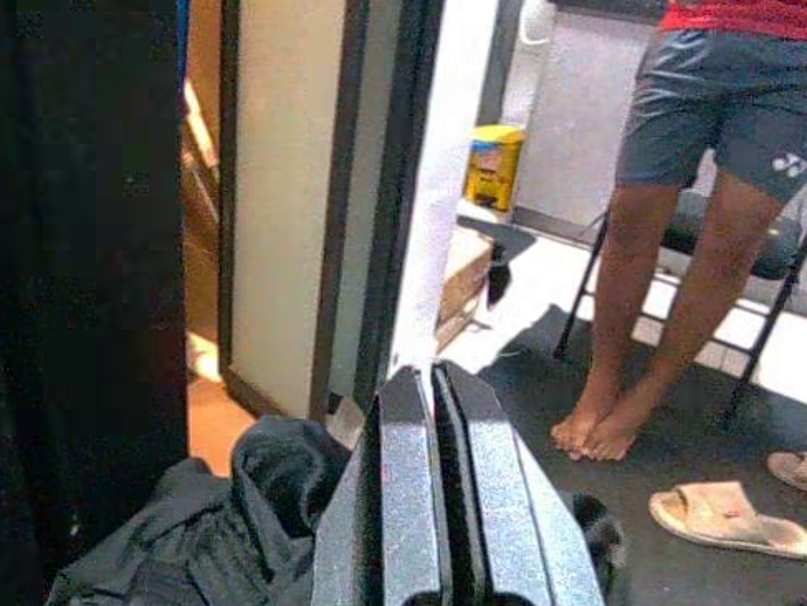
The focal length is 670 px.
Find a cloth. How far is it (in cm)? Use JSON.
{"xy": [763, 100], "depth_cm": 110.4}
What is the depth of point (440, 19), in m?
1.017
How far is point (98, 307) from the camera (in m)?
0.377
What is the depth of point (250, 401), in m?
1.332
